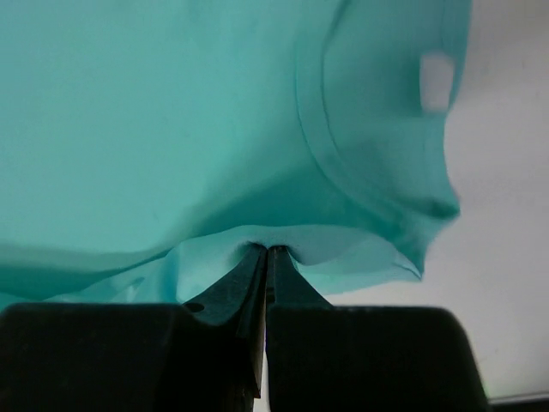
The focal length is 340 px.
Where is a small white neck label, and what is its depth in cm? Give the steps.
Location: (436, 81)
Endpoints: (437, 51), (437, 112)
Size in the image = 112 - 51 = 61 px
Physical size ≈ 3.3 cm
Depth = focal length * physical size / size in the image = 340 * 3.3 / 61 = 18.4 cm
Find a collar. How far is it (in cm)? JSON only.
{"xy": [317, 146], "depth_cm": 20.2}
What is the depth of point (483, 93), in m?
0.189
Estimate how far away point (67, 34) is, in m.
0.163
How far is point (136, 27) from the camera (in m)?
0.163
